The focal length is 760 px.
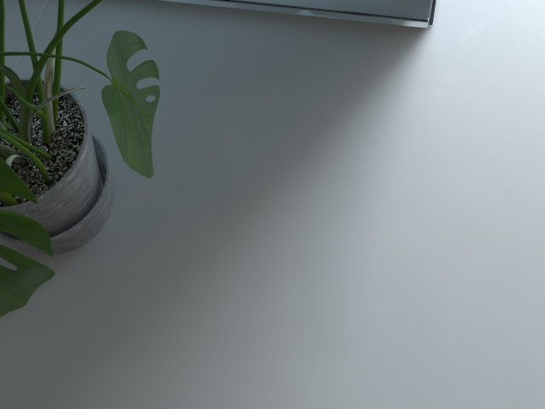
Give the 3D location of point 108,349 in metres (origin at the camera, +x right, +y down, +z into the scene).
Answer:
(-0.34, 0.29, 1.55)

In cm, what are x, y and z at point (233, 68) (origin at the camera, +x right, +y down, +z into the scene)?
(-10, -33, 183)

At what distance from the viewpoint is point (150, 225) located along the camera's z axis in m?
1.66

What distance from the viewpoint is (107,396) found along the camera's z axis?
1.51 metres

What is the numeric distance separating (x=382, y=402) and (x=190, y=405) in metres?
0.36

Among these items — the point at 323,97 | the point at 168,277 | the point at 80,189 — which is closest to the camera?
the point at 80,189

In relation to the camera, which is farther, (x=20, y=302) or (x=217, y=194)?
(x=217, y=194)

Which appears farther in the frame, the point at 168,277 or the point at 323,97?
the point at 323,97

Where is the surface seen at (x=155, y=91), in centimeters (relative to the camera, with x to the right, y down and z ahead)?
(-19, -18, 119)

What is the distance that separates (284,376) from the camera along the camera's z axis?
1.49 metres

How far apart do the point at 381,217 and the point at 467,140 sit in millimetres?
266

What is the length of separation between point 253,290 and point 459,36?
79 centimetres

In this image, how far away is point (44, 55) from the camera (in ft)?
3.38

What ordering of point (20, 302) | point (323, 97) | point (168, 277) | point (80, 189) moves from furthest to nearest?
point (323, 97) → point (168, 277) → point (80, 189) → point (20, 302)

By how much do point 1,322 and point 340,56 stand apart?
3.22ft

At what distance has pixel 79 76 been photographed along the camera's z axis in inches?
73.3

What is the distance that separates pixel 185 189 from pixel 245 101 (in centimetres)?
27

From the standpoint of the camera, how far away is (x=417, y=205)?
1625mm

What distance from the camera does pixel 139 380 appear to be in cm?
151

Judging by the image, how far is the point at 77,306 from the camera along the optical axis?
1.59m

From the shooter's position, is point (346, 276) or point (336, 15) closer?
point (346, 276)

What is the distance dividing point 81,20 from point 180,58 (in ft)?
1.04

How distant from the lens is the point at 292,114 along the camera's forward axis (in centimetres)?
175
